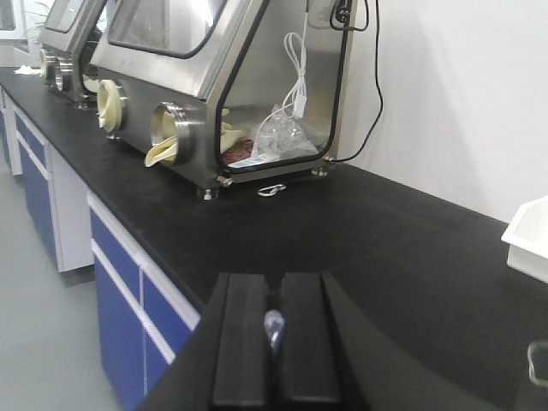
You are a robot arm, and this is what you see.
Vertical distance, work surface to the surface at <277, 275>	0.0 cm
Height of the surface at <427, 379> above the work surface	31.3 cm
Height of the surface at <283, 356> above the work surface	30.7 cm
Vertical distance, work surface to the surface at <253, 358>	30.7 cm
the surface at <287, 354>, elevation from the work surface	30.7 cm
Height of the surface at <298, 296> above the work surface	30.6 cm
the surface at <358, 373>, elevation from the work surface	31.3 cm
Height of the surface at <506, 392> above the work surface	0.0 cm
